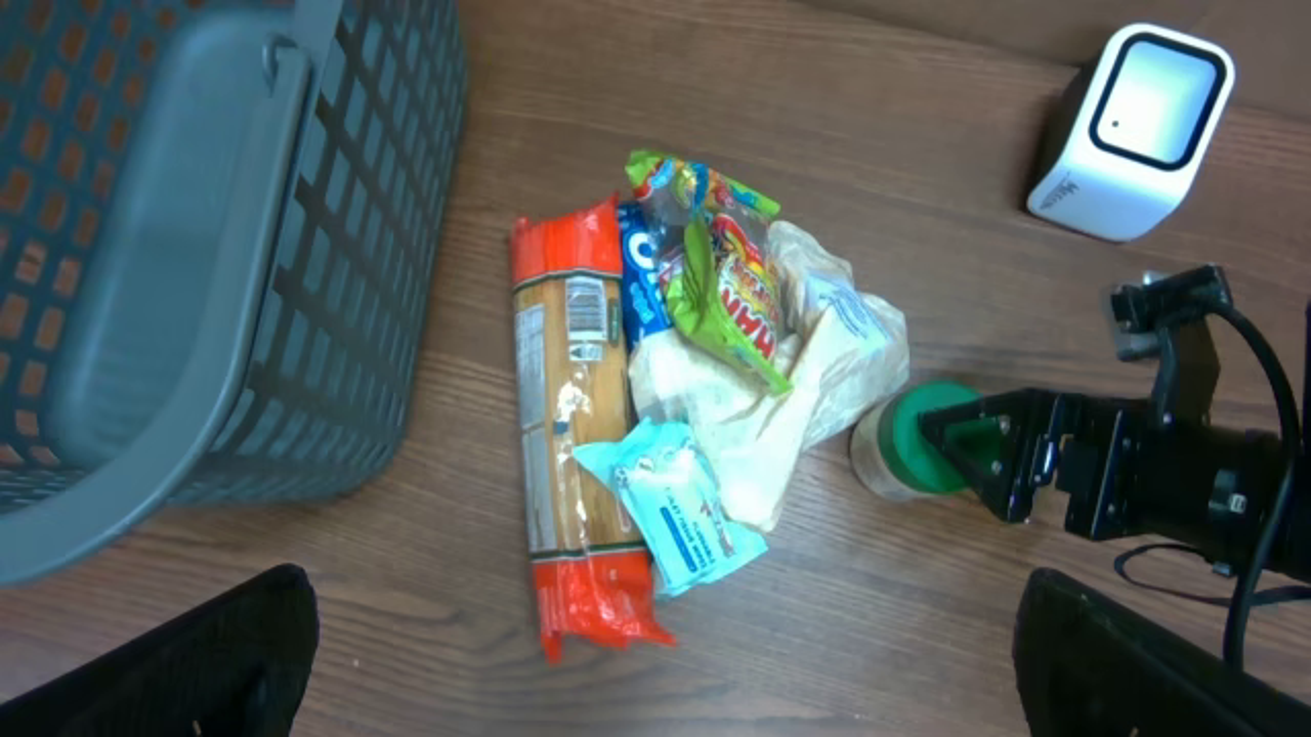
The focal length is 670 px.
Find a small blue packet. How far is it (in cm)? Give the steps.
Location: (652, 467)
Edge pixels: (631, 434), (717, 578)
Apparent size = sqrt((717 - 631)**2 + (578 - 434)**2) = 168 px
True size ~ 10.3 cm
Distance = focal length * true size / apparent size = 670 * 10.3 / 168 = 41.1 cm
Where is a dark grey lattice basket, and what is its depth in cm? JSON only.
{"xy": [189, 201], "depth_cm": 50.3}
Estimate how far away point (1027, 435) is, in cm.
31.2
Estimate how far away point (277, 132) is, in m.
0.228
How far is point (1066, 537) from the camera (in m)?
0.456
